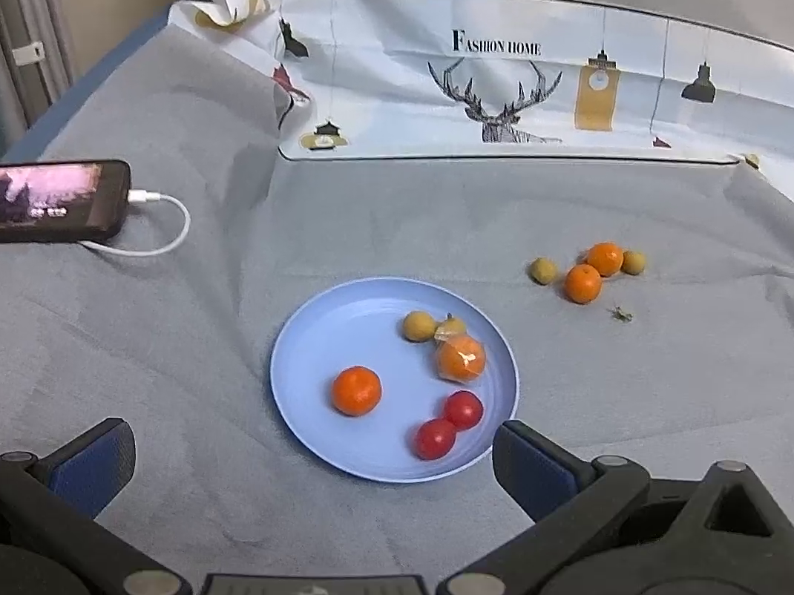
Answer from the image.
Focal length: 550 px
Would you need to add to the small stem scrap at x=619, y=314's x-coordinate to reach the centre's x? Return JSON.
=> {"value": "no"}
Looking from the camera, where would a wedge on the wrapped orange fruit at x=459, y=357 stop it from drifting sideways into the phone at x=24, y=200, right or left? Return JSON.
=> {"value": "left"}
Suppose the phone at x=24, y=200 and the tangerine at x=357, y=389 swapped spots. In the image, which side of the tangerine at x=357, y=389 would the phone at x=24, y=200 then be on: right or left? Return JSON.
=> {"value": "right"}
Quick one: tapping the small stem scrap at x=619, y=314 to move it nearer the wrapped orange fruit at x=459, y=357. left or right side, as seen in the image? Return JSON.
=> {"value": "right"}
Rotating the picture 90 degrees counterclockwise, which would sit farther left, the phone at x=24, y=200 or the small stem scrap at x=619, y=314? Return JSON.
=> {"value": "the phone"}
